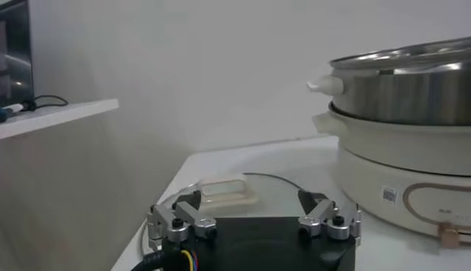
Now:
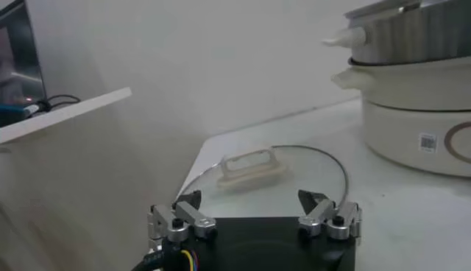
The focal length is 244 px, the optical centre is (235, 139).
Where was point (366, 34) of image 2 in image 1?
[343, 86]
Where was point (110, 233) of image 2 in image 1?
[79, 237]
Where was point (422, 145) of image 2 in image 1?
[384, 197]
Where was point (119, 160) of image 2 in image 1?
[99, 164]
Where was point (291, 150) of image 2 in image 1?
[267, 180]
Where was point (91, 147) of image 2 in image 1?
[72, 148]
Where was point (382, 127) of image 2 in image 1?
[352, 173]
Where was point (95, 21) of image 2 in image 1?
[95, 27]
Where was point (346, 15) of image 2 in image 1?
[330, 63]
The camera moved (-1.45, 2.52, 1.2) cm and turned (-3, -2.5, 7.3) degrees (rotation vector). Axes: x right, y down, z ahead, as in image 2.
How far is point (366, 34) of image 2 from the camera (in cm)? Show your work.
Match in image 1: (343, 86)
Lens distortion: small
With the camera's turn undone = (343, 86) rotated by (3, 2.5, -7.3) degrees = (349, 57)
Shift in y = 57 − 34 = 23 px
Pixels from centre = 57 − 139 = -82 px
Depth = (focal length × move down − pixels from centre × move ahead) ÷ shift = (244 × 2.52 − (-82) × 1.2) ÷ 23 = (614.88 − (-98.4)) ÷ 23 = 713.28 ÷ 23 = 31.0 cm
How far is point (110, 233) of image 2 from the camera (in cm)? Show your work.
Match in image 1: (79, 237)
Lens distortion: small
With the camera's turn undone = (79, 237) rotated by (3, 2.5, -7.3) degrees = (109, 238)
Shift in y = 238 − 233 = 5 px, too small to triangulate
Estimated depth ≈ 92.3 cm
